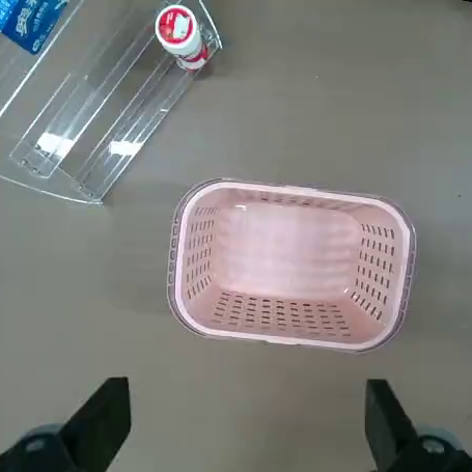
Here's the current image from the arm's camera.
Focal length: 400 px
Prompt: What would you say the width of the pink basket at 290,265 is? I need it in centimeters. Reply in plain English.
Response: The real width of the pink basket at 290,265 is roughly 19.9 cm.

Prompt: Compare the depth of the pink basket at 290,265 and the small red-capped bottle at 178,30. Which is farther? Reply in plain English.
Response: Of the pink basket at 290,265 and the small red-capped bottle at 178,30, the camera is farther from the pink basket.

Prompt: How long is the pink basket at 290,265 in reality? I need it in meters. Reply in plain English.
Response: Tip to tip, the pink basket at 290,265 measures about 0.297 m.

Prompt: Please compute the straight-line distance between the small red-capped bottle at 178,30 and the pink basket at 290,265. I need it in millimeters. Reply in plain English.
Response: Taking depth into account, the small red-capped bottle at 178,30 and the pink basket at 290,265 are 373 mm apart.

